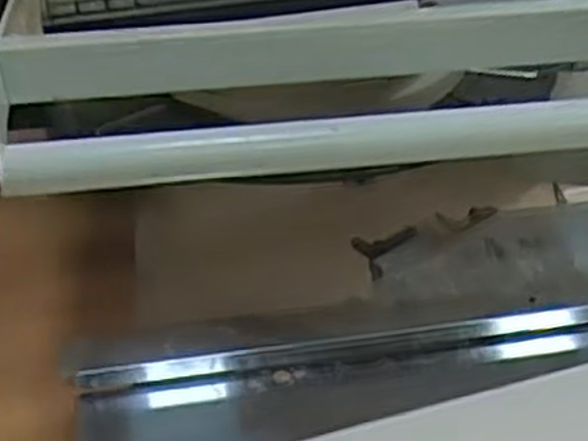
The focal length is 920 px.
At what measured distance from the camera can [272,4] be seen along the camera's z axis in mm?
768

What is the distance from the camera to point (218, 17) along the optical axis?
2.495ft

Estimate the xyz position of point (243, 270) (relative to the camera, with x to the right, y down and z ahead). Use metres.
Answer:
(-0.135, 0.133, 2.490)

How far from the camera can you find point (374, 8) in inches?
30.96

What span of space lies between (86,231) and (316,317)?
38.8 cm

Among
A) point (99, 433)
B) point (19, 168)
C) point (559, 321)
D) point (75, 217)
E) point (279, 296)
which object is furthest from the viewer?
point (279, 296)

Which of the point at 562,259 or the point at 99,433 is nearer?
the point at 99,433

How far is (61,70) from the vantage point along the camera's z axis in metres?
0.728

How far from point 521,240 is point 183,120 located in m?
0.485

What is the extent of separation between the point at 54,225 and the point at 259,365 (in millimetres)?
416

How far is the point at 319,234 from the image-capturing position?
2.418 meters

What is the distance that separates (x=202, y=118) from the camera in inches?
46.48

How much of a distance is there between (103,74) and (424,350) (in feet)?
1.162

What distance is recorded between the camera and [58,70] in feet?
2.384

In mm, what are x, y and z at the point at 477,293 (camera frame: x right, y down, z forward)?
(166, 66, 832)

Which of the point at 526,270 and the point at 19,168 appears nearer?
the point at 19,168

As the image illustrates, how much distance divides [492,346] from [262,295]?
1705 millimetres

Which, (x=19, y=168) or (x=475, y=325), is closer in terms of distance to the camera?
(x=19, y=168)

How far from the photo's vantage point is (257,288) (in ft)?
8.187

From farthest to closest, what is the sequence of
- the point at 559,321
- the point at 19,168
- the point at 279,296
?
the point at 279,296 → the point at 559,321 → the point at 19,168

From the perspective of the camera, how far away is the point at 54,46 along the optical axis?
719 mm

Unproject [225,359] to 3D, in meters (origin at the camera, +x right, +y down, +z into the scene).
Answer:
(-0.057, 0.116, 0.768)

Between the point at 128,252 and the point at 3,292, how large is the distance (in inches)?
5.74
